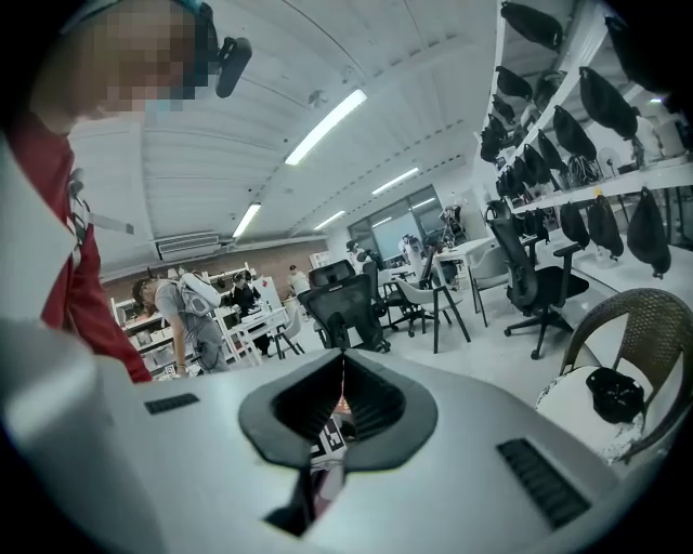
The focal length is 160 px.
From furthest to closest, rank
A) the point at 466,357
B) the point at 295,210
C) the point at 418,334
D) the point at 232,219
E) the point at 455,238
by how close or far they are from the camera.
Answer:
the point at 295,210 → the point at 455,238 → the point at 232,219 → the point at 418,334 → the point at 466,357

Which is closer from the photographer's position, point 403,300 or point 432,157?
point 403,300

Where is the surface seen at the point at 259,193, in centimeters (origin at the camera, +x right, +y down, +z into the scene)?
(-161.5, -144.4, 263.4)

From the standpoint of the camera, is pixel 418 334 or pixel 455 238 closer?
pixel 418 334

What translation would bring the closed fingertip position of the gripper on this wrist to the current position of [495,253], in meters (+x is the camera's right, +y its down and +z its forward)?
(1.271, -0.205, 1.005)

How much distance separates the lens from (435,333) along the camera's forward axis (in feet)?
4.368

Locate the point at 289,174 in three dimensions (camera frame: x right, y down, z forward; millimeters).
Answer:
(-933, -1572, 2351)

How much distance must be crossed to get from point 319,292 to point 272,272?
3762 mm

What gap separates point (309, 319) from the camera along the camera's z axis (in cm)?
414.6

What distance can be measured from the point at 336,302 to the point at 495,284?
59.85 inches

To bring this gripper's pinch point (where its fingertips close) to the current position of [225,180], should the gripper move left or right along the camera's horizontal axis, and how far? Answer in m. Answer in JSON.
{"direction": "left", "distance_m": 1.803}

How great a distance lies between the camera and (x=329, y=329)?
1.252 m

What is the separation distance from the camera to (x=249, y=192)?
2.472 meters

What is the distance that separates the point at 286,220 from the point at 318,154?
94.72 inches

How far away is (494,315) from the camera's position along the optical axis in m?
1.419

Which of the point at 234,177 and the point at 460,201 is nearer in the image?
the point at 234,177

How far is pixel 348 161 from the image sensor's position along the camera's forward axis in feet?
8.831

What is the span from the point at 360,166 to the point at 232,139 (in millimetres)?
2351

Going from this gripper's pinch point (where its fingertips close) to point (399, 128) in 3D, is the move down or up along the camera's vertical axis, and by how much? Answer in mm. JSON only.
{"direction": "up", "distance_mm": 2379}

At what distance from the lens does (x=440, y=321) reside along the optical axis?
184.5cm

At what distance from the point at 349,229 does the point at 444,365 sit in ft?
12.963

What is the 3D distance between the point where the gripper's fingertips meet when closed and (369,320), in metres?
1.258

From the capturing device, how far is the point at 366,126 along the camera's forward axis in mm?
1911

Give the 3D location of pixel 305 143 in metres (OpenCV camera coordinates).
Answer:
(-0.458, -1.425, 1.516)

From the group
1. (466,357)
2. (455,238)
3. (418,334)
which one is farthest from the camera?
(455,238)

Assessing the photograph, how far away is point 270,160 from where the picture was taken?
1975 millimetres

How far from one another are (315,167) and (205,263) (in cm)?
346.6
